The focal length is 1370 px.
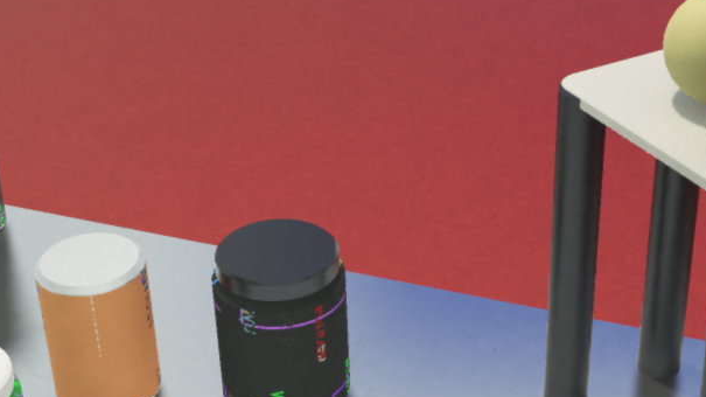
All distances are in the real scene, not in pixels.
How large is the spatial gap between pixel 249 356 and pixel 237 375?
0.076ft

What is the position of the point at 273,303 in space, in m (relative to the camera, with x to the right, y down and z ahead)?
(-0.050, 0.066, 0.869)

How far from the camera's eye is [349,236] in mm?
2619

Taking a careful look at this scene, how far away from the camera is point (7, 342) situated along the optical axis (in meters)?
1.015

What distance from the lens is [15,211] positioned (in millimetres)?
1183

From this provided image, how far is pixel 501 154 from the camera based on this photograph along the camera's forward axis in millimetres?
2881

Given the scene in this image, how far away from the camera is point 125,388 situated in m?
0.922

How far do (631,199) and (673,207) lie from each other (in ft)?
6.075

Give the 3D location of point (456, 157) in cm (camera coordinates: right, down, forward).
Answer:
(21.8, -8.7, 287.8)

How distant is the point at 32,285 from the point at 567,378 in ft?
1.430

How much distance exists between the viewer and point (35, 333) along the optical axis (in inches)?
40.34

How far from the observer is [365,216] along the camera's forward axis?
268.1 cm

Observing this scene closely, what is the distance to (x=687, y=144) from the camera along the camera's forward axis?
2.466 ft
